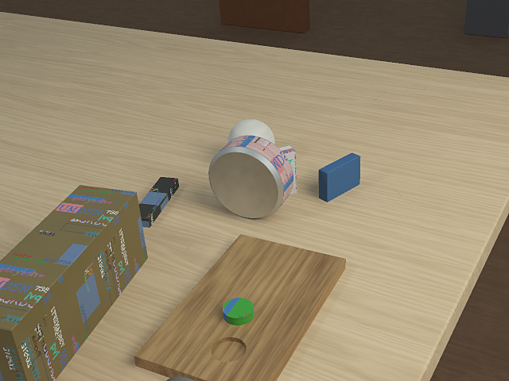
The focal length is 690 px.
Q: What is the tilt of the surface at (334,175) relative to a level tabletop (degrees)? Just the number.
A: 89
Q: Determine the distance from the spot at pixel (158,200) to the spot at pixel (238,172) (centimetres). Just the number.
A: 10.5
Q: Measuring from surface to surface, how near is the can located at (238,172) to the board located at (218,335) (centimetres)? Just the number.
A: 3.9
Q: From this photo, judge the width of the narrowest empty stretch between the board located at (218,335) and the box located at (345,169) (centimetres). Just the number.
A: 10.2
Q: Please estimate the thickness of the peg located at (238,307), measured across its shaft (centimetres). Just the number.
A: 2.6
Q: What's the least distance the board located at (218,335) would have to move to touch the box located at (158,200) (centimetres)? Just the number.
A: 10.2
